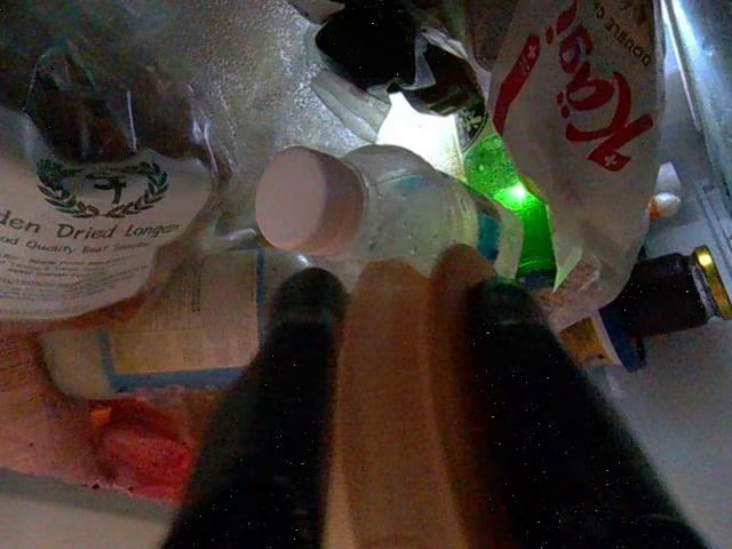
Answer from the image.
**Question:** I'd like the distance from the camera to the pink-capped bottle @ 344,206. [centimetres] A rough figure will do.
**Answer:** 13 cm

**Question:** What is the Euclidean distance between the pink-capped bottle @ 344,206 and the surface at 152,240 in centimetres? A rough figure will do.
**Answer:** 8 cm

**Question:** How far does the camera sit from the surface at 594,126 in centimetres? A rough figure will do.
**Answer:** 23 cm

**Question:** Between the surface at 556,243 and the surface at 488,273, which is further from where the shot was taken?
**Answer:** the surface at 556,243

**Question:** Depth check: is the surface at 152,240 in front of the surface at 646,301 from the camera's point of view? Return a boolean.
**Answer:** true

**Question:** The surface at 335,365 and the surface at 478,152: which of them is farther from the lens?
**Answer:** the surface at 478,152

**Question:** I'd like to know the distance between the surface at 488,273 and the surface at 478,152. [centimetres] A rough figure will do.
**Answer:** 23 cm

